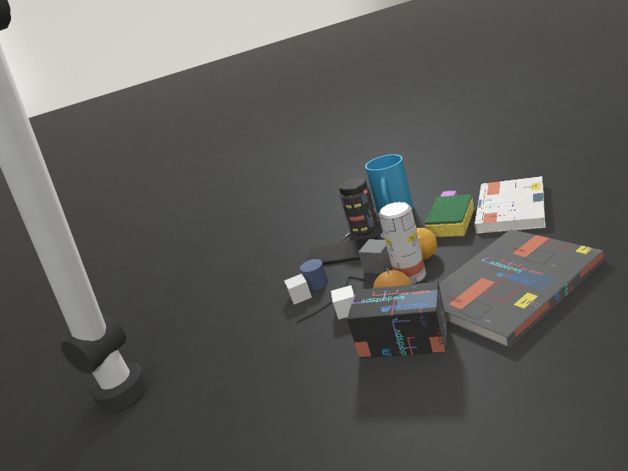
Q1. Compute the depth of the box at 398,320 in camera coordinates. Round it.
A1. It's about 0.73 metres away.

Q2. Estimate the camera's range to the block at 375,257. Round it.
A2. The depth is 0.95 metres.

Q3. Out of the spot at 539,188 and the book at 514,284, which is closer in?
A3. The book at 514,284 is in front.

Q4. Of the cube at 342,301 and the spot at 430,351, which sits deeper in the scene?
A4. The cube at 342,301 is further.

Q5. Which is the closer of the two, the spot at 326,222 or the spot at 527,273?
A5. The spot at 527,273, I think.

Q6. How far is the box at 398,320 away from the spot at 169,224? Round it.
A6. Roughly 0.94 metres in a straight line.

